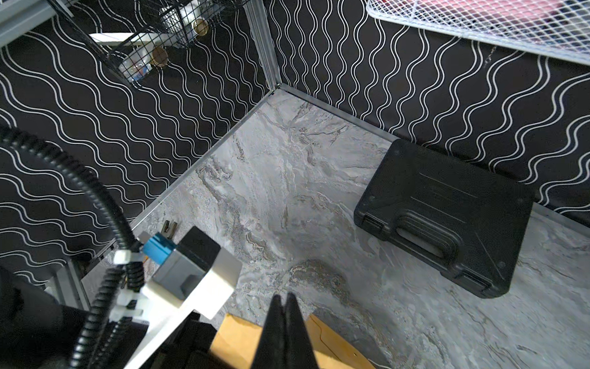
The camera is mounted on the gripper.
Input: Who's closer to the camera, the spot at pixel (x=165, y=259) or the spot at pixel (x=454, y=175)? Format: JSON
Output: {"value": "spot at pixel (x=165, y=259)"}
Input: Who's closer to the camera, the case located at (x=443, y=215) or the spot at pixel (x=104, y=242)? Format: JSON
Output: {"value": "case located at (x=443, y=215)"}
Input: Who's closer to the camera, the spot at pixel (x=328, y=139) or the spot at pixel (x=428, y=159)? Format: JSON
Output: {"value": "spot at pixel (x=428, y=159)"}
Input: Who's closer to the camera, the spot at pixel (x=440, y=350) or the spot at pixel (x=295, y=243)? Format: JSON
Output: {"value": "spot at pixel (x=440, y=350)"}
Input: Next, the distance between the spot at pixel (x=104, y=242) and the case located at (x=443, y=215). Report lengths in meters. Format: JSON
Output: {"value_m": 0.786}
